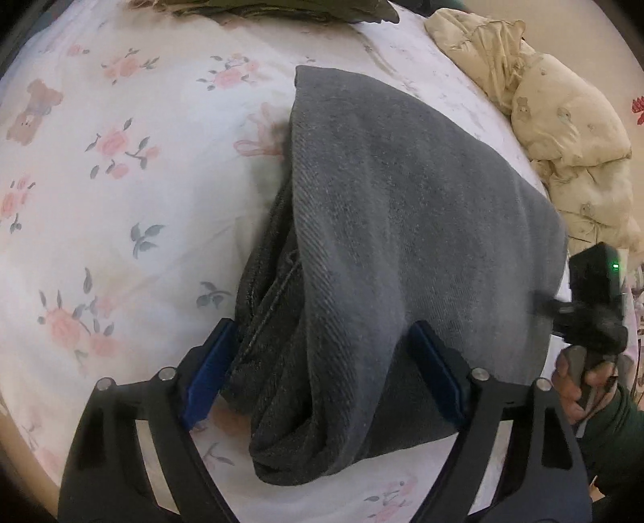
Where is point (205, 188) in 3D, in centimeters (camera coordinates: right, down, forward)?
(-6.6, -3.9, 12.4)

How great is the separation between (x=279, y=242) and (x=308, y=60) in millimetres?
208

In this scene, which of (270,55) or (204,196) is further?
(270,55)

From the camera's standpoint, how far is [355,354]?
0.227 ft

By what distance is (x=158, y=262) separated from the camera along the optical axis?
0.339ft

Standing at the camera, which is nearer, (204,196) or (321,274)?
(321,274)

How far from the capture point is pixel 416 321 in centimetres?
10.0

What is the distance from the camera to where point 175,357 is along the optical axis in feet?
0.310

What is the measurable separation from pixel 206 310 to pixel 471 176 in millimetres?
170

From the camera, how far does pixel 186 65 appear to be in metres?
0.134

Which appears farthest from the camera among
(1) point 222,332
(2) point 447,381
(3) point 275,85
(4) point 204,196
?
(3) point 275,85

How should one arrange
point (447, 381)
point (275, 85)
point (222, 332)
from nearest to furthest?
point (447, 381) < point (222, 332) < point (275, 85)

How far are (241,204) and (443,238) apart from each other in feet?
0.358

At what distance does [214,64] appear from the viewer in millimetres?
146

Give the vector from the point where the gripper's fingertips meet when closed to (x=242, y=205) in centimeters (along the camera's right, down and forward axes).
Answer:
(-4.5, -6.4, 0.1)

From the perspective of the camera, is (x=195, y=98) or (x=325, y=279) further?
(x=195, y=98)

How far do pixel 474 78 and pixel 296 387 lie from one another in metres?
0.787

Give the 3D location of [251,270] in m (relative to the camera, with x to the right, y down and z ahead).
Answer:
(-0.035, 0.006, 0.118)

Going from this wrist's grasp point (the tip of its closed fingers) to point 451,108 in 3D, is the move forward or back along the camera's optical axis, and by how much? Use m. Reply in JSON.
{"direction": "forward", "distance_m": 0.173}

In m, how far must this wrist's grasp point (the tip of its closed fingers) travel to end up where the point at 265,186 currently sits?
0.085

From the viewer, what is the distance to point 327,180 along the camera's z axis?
8.2 cm

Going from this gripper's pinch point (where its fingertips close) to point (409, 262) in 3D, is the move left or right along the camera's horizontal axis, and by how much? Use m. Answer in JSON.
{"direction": "right", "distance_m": 0.038}

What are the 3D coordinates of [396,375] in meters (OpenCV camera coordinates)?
(0.031, 0.050, 0.094)

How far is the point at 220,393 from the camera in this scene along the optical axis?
3.77 inches

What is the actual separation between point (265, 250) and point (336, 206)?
50mm

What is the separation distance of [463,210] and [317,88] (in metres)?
0.100

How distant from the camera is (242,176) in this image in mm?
137
